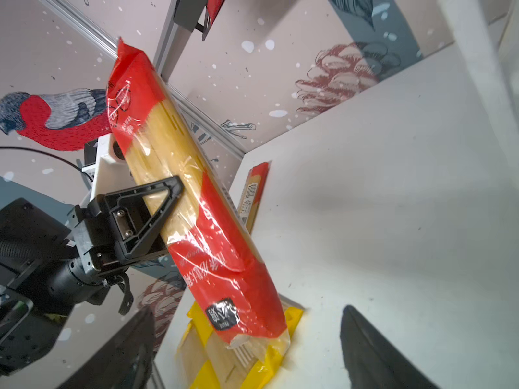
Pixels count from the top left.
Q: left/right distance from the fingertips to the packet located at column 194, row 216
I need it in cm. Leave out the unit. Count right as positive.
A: -4.6
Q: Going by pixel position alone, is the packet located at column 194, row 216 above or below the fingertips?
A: above
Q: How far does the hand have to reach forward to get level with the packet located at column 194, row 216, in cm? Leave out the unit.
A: 10.4
